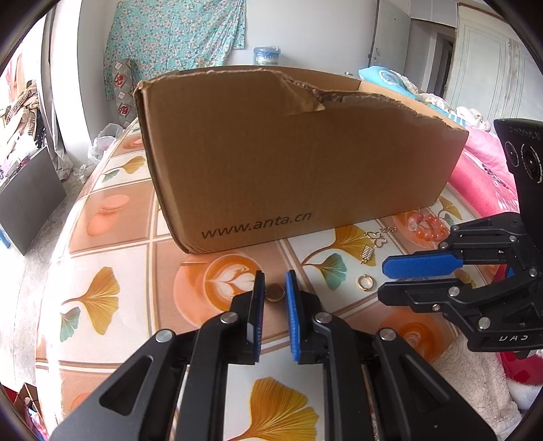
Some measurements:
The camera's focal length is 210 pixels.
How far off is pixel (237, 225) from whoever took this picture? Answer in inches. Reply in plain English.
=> From where the picture was taken, pixel (237, 225) is about 5.0 inches away.
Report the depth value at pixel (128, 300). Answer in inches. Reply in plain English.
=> The camera sees pixel (128, 300) at a depth of 4.2 inches.
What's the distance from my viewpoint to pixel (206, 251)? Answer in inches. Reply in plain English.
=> The camera's distance to pixel (206, 251) comes out to 5.4 inches.
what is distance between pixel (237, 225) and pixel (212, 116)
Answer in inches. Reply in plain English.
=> The direct distance between pixel (237, 225) and pixel (212, 116) works out to 2.7 inches.
